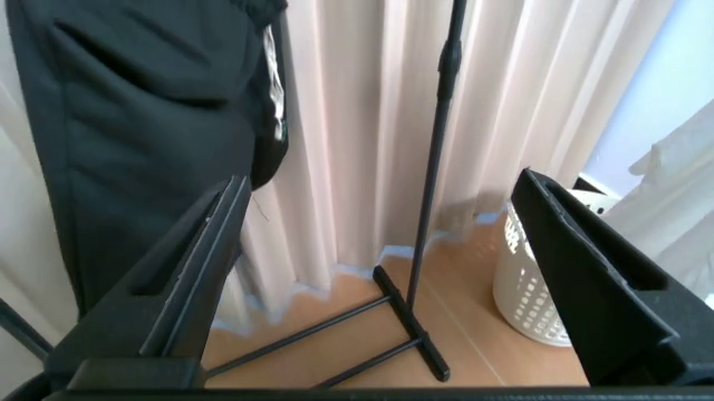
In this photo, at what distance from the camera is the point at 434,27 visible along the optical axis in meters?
0.81

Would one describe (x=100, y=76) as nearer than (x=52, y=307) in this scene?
Yes

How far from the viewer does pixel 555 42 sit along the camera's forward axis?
0.97m

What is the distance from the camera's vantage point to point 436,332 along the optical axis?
3.677 feet

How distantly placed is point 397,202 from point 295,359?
22.44 inches

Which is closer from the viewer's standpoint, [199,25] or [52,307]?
[199,25]

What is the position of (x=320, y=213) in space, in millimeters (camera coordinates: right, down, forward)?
(-94, 36, 989)

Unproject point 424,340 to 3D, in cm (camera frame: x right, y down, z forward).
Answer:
(20.1, 41.2, 106.8)

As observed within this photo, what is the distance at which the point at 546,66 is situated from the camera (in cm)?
101.4

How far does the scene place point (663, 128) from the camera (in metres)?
1.20

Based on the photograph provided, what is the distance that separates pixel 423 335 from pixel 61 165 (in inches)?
39.55

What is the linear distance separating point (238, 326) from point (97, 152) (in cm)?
93.6

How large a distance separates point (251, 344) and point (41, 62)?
1.02 m

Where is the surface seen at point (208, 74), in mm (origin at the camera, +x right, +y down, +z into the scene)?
(-128, -109, 315)

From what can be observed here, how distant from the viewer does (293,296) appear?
1.22 m

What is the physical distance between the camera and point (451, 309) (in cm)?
118.1

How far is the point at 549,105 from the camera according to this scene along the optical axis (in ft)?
3.78

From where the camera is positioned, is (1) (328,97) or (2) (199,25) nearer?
(2) (199,25)

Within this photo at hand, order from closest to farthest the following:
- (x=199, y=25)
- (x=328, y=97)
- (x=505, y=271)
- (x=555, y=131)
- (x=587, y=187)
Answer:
(x=199, y=25)
(x=328, y=97)
(x=505, y=271)
(x=555, y=131)
(x=587, y=187)

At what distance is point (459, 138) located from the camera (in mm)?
1095

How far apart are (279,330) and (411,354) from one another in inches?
16.09

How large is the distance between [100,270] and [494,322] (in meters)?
1.10

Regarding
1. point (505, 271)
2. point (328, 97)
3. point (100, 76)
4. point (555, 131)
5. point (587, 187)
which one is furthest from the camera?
point (587, 187)
